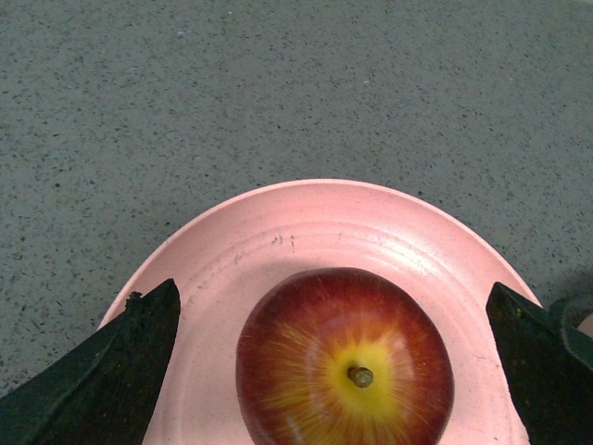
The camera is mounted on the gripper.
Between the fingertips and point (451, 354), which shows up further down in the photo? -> Point (451, 354).
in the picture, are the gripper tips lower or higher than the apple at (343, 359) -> Higher.
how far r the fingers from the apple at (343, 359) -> 2.6 cm.
